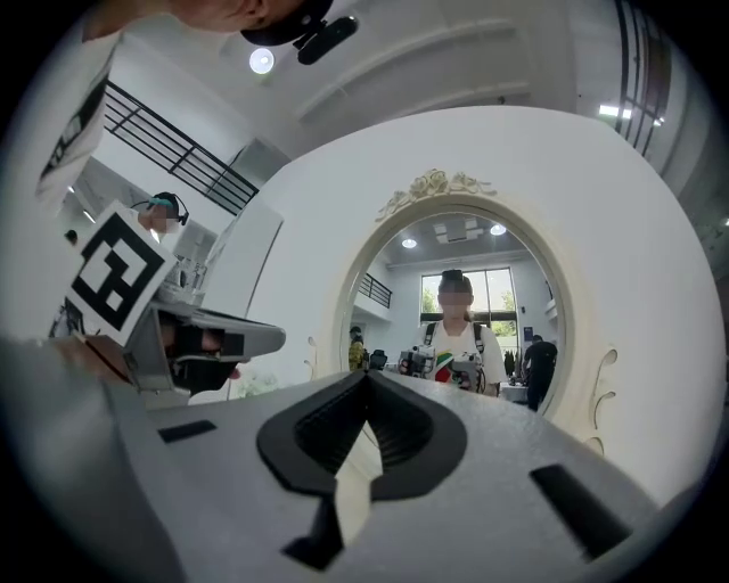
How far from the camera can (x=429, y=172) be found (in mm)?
380

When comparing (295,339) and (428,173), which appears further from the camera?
(295,339)

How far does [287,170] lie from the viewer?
6.893ft

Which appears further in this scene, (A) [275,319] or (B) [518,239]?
(A) [275,319]

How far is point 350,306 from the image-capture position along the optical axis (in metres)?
0.442

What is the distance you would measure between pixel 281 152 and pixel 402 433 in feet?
18.194

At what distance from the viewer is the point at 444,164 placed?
444mm

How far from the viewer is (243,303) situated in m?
0.843

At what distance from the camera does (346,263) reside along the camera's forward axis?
454 millimetres

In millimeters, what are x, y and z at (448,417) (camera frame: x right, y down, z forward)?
(32, 51, 54)

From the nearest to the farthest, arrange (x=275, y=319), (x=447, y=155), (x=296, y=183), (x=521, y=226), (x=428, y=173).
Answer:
1. (x=521, y=226)
2. (x=428, y=173)
3. (x=447, y=155)
4. (x=275, y=319)
5. (x=296, y=183)

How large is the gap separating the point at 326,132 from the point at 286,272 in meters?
4.748

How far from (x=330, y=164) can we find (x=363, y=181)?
0.615 m

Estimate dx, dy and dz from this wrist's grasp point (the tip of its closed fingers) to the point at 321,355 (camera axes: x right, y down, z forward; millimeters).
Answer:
(-102, 111, 278)

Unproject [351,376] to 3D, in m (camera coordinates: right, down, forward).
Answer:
(-0.010, 0.055, 0.098)

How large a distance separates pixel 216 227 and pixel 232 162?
175.1 cm

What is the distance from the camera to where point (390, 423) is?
0.078 metres

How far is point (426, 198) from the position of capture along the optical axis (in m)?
0.390

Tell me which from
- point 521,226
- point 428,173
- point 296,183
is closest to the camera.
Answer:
point 521,226

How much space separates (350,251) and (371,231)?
0.259 feet

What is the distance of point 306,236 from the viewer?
742mm

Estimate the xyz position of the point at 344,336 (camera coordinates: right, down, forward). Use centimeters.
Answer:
(-5.8, 12.3, 41.4)

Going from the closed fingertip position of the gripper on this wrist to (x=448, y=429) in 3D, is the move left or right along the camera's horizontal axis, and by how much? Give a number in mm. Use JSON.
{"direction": "right", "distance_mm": 35}

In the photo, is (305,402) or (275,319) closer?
(305,402)

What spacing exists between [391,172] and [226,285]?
0.968 m

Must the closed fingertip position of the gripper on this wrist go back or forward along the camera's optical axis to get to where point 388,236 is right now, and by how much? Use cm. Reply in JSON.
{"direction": "forward", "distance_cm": 35.8}

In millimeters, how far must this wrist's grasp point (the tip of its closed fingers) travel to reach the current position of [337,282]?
351
